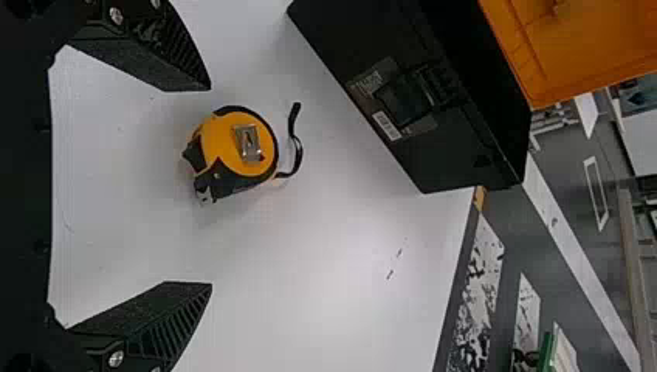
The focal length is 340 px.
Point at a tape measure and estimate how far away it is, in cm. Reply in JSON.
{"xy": [231, 154], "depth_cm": 27.9}
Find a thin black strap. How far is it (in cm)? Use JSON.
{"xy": [281, 174], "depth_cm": 33.4}
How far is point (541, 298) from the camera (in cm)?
284.9
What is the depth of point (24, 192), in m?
0.089
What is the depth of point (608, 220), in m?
5.672
